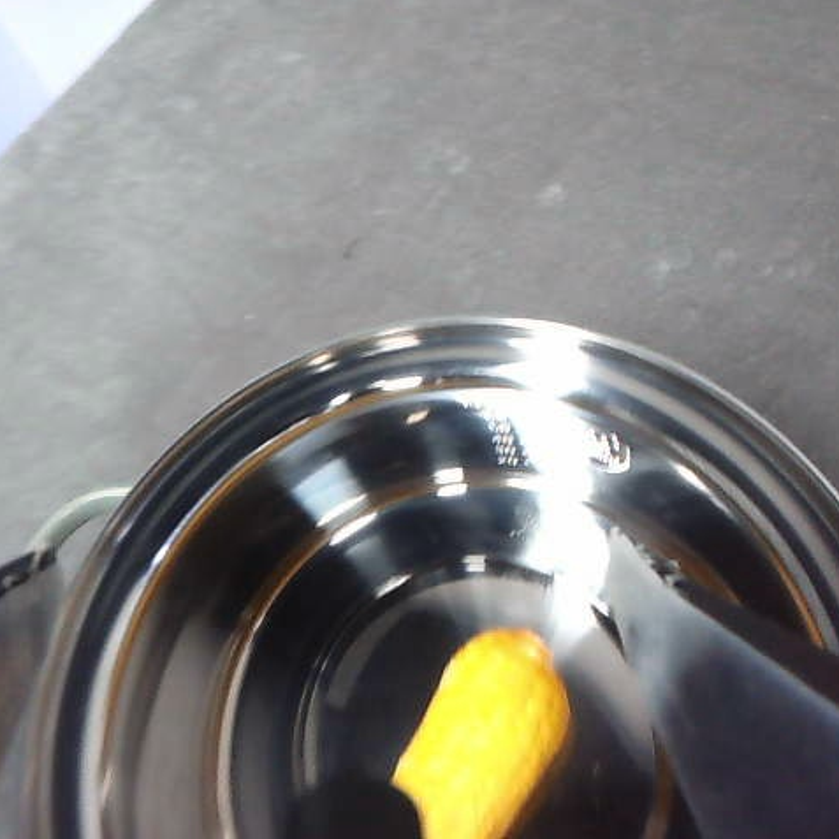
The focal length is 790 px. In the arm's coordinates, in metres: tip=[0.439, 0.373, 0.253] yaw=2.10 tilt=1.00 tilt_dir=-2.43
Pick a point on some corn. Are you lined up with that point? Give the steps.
Corn: pixel (484, 734)
Spot straight below the gripper: (457, 745)
Gap right in the picture ~ 0.009 m
Gap up in the picture ~ 0.003 m
Picture right, in the arm's axes = (cos(yaw), sin(yaw)) = (cos(2.10), sin(2.10)) = (-0.505, 0.863)
Picture up, in the arm's axes = (-sin(yaw), cos(yaw)) = (-0.863, -0.505)
Move = gap right * picture right + gap up * picture up = 0.009 * (-0.505, 0.863) + 0.003 * (-0.863, -0.505) = (-0.007, 0.006) m
Goal = tip + move = (0.439, 0.373) + (-0.007, 0.006) = (0.432, 0.379) m
Length of the move = sqrt((-0.007)**2 + 0.006**2) = 0.009 m
Lined up (within 0.02 m)? 0.009 < 0.02, so yes
